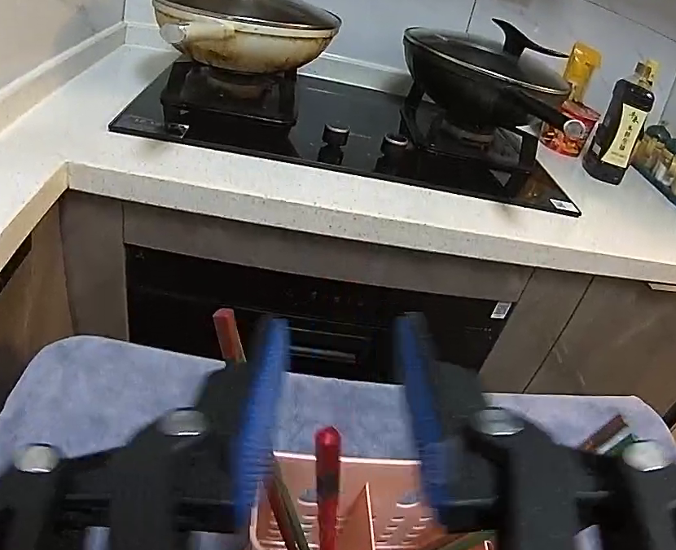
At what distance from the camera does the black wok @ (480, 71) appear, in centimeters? 70.2 cm from the camera.
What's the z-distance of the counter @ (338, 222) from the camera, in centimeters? 62.6 cm from the camera.
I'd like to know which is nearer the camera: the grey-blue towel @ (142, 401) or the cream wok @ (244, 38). The grey-blue towel is closer to the camera.
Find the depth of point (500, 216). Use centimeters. Approximately 70.6 cm.
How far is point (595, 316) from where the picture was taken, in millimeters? 787 mm from the camera.
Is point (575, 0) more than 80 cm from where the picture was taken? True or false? True.
